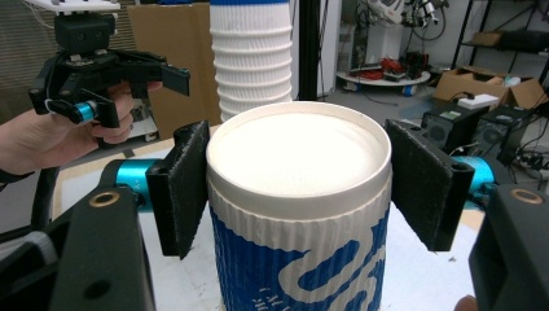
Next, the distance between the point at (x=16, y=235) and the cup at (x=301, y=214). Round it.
approx. 177 cm

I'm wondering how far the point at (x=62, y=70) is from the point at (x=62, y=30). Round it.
approx. 4 cm

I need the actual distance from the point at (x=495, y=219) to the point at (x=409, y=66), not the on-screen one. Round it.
approx. 327 cm

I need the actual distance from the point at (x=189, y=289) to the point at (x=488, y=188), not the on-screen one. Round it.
approx. 34 cm

